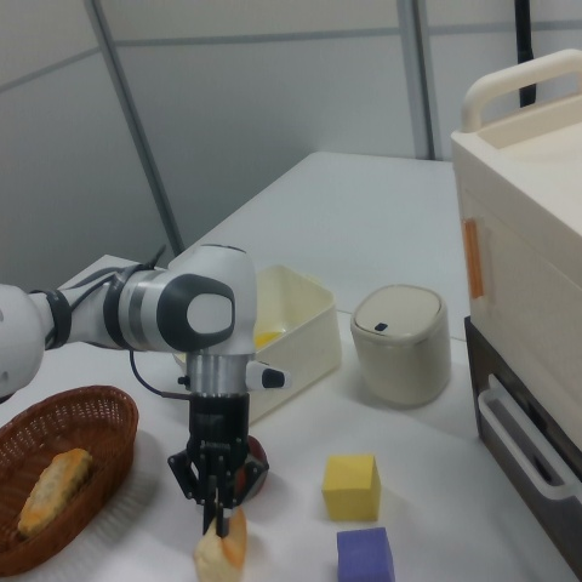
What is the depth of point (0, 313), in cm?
62.6
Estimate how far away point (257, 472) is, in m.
0.888
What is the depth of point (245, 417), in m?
0.906
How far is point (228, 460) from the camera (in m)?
0.903
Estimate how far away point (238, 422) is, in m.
0.895
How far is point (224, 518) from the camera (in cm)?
91.2
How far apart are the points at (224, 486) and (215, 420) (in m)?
0.087
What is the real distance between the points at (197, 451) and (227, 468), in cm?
4.6
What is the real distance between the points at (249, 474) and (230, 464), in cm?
2.7
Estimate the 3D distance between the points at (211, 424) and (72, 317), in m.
0.208
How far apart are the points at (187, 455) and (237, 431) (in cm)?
8.5
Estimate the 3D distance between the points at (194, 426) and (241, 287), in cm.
17.8
